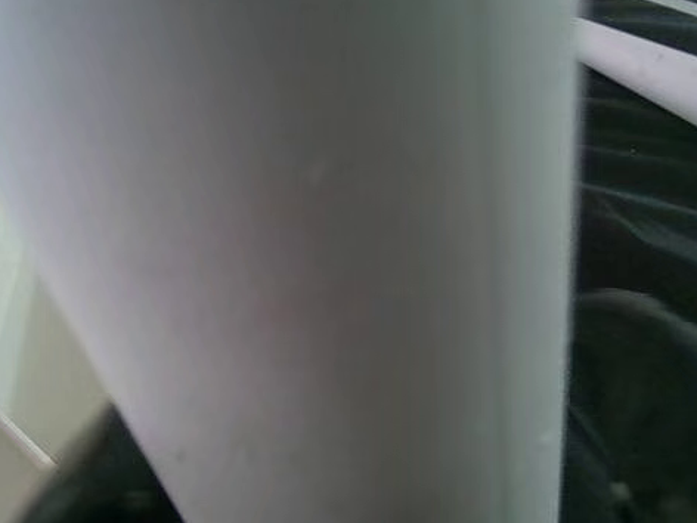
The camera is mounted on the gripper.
> Guess how far pixel <335, 225> is from the lens. Reply in plain English.
About 4.8 centimetres.
> Guess how far pixel <133, 472> is from the lens. Reply in plain English.
About 6.1 centimetres.
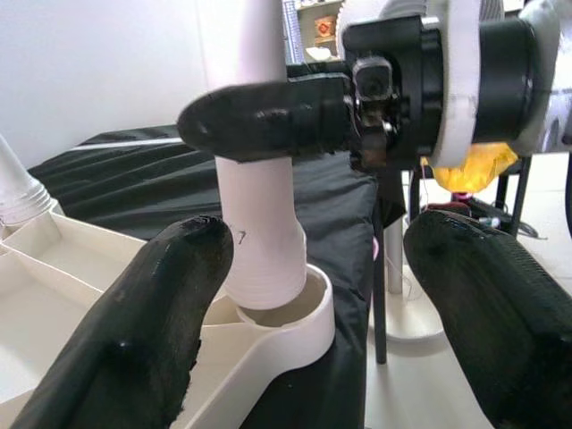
> Guess how far pixel <193, 309> is from the lens. Reply in plain English.
About 7.5 centimetres.
> Guess how far pixel <301, 412> is from the lens. Reply in plain English.
About 19.1 centimetres.
